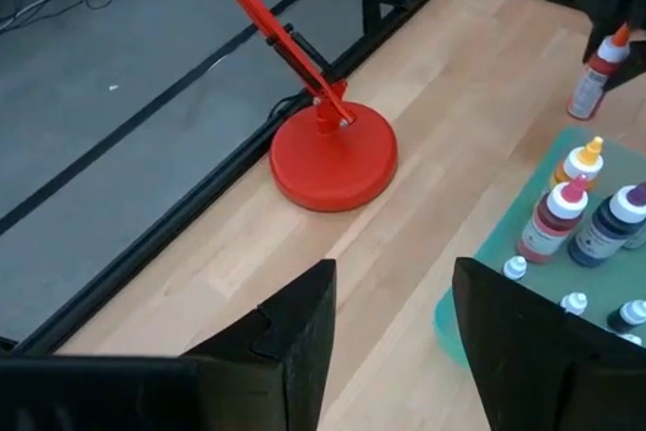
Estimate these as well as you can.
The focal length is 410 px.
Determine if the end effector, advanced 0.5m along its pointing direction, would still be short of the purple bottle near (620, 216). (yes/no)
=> No
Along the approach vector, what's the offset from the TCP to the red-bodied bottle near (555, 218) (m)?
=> ~0.219m
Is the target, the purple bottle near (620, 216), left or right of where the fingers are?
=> Right
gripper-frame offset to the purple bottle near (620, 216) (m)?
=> 0.208m to the right; 0.062m down; 0.209m forward
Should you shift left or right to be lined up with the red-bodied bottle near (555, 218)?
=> Right
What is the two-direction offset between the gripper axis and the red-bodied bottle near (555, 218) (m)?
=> 0.161m to the right; 0.068m down
